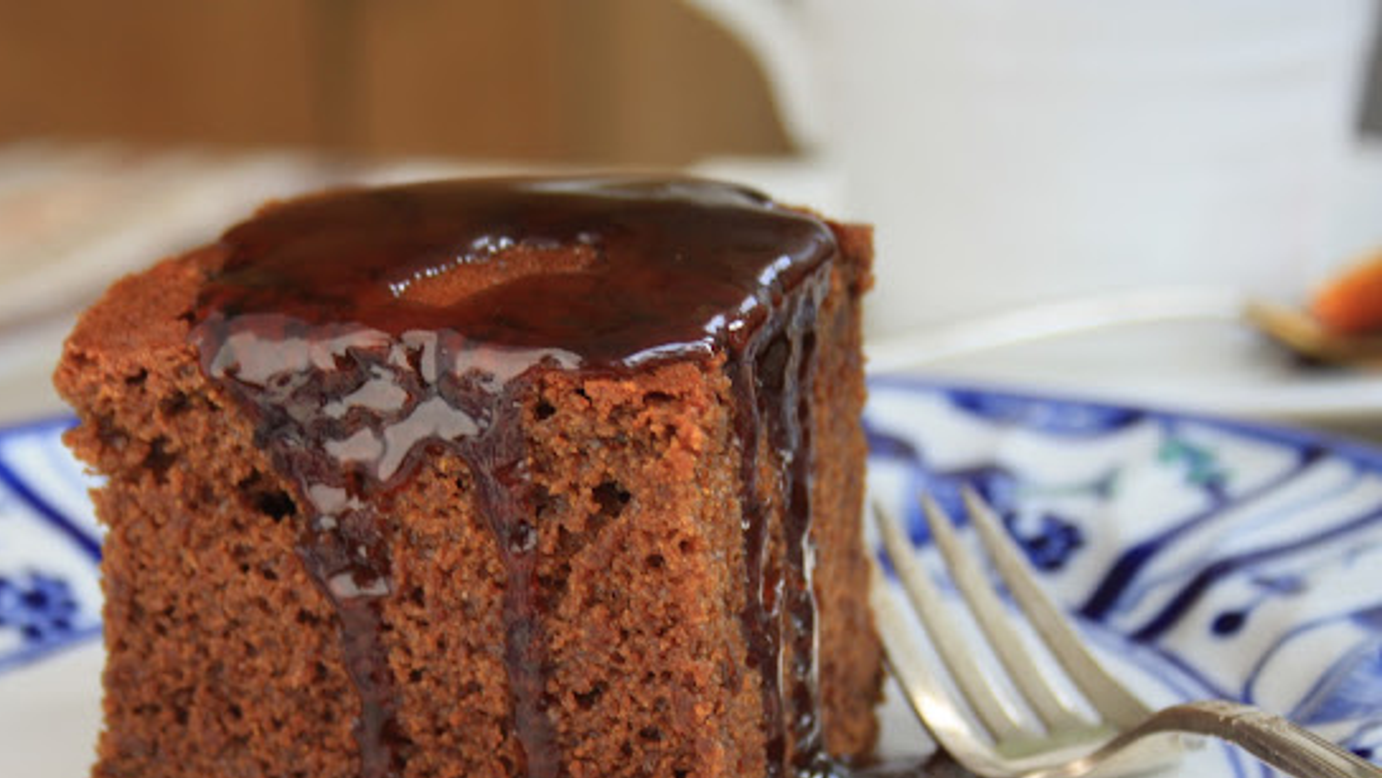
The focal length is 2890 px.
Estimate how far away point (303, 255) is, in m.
0.284
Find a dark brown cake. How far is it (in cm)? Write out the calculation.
Position in the image: (483, 530)
Opposite edges: (110, 583), (857, 484)
Apparent size = √((857 − 110)² + (583 − 484)²) = 754 px
Physical size ≈ 7.3 cm
Distance = focal length × physical size / apparent size = 2890 × 7.3 / 754 = 28.0 cm
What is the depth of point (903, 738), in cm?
31.3
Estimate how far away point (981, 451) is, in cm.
37.1
